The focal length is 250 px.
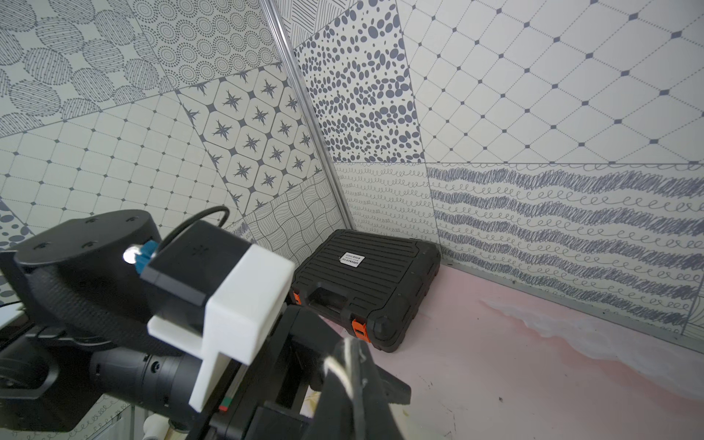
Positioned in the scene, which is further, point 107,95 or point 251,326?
point 107,95

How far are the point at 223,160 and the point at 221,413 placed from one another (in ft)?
2.199

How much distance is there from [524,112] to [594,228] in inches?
8.54

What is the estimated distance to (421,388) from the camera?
44.2 centimetres

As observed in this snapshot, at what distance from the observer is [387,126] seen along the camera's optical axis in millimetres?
621

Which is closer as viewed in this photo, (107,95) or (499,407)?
(499,407)

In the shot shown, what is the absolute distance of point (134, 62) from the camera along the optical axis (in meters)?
0.537

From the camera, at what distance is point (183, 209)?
63.8 cm

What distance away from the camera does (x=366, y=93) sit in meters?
0.619

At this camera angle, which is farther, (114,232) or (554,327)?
(554,327)

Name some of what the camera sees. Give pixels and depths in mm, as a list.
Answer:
- black case (375, 283): 587 mm

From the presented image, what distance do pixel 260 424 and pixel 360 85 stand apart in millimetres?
644

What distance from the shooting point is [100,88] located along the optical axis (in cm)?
51.0

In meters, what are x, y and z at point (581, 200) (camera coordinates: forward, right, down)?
(0.403, 0.382, -0.021)

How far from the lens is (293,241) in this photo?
2.824ft

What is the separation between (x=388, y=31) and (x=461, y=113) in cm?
21.5

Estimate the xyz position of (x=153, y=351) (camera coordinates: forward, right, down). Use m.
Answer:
(0.153, -0.121, 0.079)

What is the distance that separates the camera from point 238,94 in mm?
687
